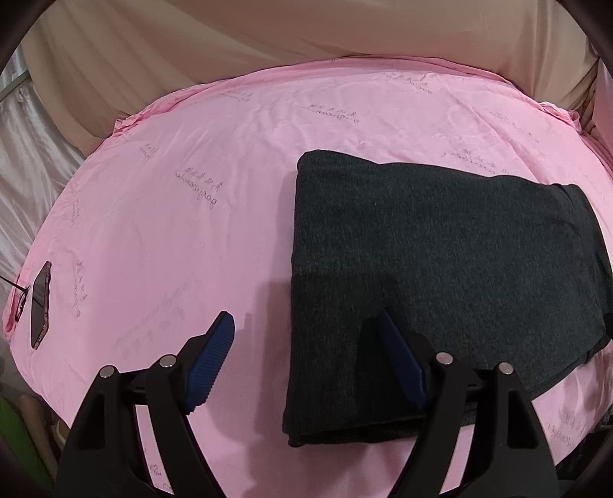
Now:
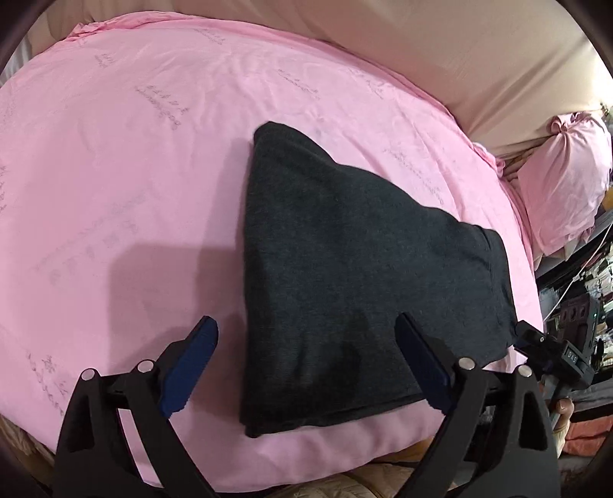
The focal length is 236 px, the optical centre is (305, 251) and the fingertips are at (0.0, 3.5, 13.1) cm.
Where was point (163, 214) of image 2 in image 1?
[205, 299]
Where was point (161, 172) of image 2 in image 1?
[203, 260]
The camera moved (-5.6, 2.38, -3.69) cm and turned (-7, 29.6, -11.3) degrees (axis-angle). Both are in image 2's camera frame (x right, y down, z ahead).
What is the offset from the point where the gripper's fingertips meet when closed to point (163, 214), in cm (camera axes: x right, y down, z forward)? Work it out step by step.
In image 1: (205, 299)
Lens distortion: noticeable, but triangulation still works here
Without the rotation = (205, 299) rotated by (7, -29.6, 11.3) degrees = (-9, 239)
Disparity in x = -9 - 163 = -172 px
Pixels from centre = -9 - 305 = -314 px
Depth = (focal length × move right - pixels from centre × move ahead) / disparity = (236 × (-5.6) - (-314) × (-3.69)) / (-172) = (-1321.6 - 1158.66) / (-172) = -2480.26 / (-172) = 14.4 cm
Right of the camera ≈ -10.1 cm
Down from the camera ≈ -2.6 cm
Offset = (right, down, depth) - fingertips = (-10.1, -2.6, 14.4) - (0.0, 3.5, 13.1) = (-10.1, -6.1, 1.3) cm
Would the fingertips close on that exact spot? no
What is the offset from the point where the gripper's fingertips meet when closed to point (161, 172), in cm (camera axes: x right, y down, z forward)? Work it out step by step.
In image 1: (203, 260)
Lens distortion: too large to triangulate
Depth by eye ≈ 16.4 cm
Right of the camera ≈ -12.3 cm
Down from the camera ≈ -6.7 cm
Offset = (right, down, depth) - fingertips = (-12.3, -6.7, 16.4) - (0.0, 3.5, 13.1) = (-12.3, -10.2, 3.3) cm
Would the fingertips close on that exact spot? no
